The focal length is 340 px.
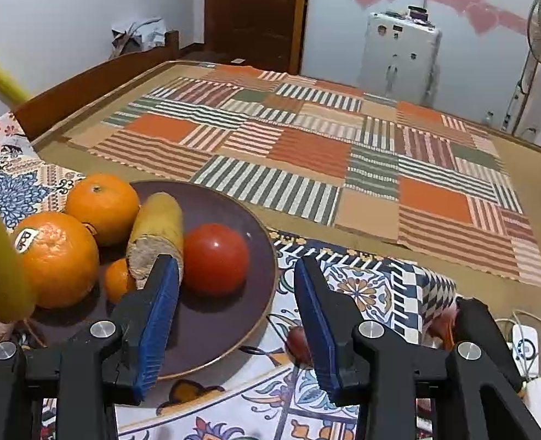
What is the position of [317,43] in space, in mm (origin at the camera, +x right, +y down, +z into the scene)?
(310, -1058, 1849)

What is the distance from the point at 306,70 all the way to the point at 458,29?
3.306 ft

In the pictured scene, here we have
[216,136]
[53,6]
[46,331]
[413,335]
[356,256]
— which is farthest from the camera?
[53,6]

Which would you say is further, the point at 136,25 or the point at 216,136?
the point at 136,25

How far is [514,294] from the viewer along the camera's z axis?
504mm

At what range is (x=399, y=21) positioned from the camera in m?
1.329

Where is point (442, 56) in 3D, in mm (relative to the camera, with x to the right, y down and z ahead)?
(1045, -920, 1649)

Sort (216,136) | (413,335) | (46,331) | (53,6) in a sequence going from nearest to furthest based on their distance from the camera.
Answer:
(46,331), (413,335), (216,136), (53,6)

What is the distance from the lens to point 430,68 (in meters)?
1.399

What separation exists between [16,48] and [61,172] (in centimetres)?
127.2

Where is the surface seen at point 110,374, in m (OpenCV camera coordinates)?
(-0.034, 0.035, 0.063)

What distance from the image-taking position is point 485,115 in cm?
175.3

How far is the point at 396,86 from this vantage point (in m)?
1.529

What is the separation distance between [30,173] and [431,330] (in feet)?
1.859

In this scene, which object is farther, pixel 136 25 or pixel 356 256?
pixel 136 25

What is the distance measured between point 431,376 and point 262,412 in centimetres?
14.4

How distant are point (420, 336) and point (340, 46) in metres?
1.966

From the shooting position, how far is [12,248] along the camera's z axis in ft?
0.416

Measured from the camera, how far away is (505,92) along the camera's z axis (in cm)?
161.9

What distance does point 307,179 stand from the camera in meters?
0.706

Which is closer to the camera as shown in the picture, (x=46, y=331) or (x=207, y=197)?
(x=46, y=331)

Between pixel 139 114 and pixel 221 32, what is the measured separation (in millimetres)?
2072

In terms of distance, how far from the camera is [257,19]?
2.357 meters
